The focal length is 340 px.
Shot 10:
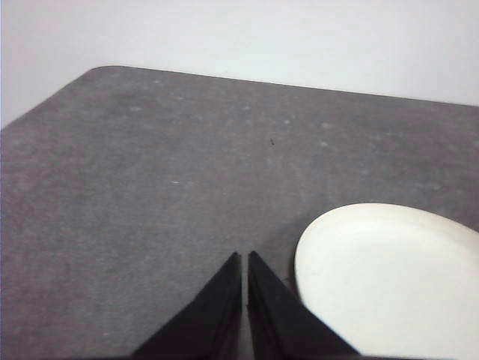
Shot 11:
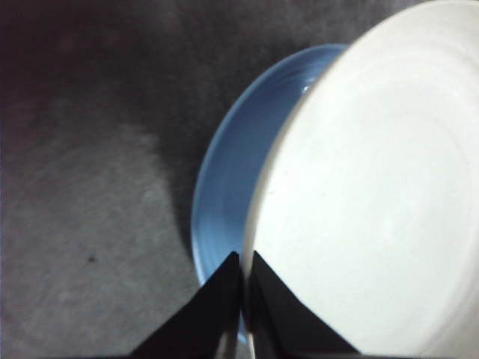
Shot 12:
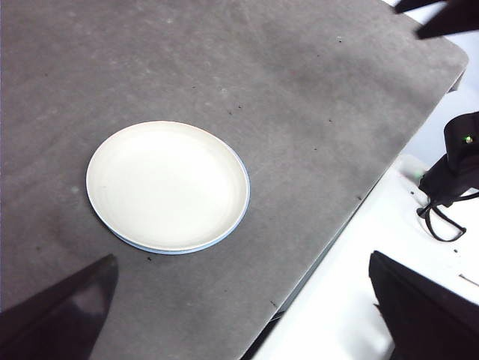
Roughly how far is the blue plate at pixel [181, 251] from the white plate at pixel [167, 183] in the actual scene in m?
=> around 0.10 m
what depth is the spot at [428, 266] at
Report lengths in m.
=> around 0.48 m
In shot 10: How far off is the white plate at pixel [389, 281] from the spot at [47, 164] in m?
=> around 0.37 m
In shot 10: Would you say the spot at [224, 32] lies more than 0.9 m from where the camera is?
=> no
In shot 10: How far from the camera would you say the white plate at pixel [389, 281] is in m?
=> around 0.29 m
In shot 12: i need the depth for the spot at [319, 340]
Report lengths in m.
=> around 0.40 m
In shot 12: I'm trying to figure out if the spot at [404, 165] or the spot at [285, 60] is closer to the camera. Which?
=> the spot at [404, 165]
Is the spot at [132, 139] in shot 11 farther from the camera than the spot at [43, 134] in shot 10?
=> no
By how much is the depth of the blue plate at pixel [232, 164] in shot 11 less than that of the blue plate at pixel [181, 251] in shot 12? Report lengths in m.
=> 0.22 m
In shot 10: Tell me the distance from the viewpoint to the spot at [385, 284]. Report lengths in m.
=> around 0.29 m
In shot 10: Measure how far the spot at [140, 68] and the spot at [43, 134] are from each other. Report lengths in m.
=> around 0.32 m
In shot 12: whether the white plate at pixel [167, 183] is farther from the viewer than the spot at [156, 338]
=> yes
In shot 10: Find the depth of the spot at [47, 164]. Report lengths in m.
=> around 0.38 m
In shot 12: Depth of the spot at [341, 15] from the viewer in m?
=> around 0.83 m
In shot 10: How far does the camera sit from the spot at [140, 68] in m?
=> around 0.71 m
